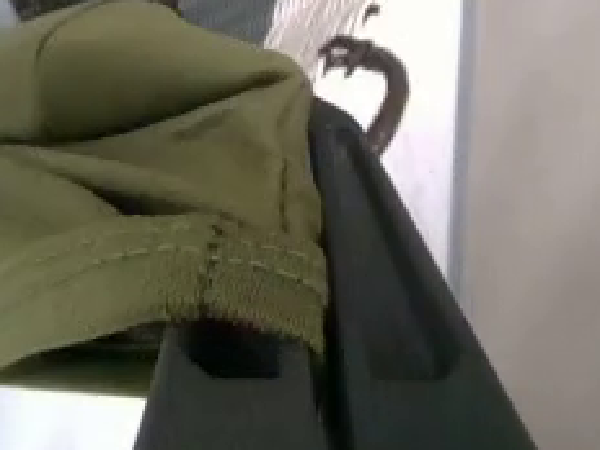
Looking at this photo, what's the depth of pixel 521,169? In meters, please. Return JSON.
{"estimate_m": 1.084}
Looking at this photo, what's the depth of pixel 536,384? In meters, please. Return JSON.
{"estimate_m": 1.018}
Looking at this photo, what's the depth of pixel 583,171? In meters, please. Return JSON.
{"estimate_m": 1.022}
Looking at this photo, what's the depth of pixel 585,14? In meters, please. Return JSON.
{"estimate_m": 1.057}
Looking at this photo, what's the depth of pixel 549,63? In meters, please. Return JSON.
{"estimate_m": 1.083}
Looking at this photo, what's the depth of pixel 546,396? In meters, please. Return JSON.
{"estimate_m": 1.005}
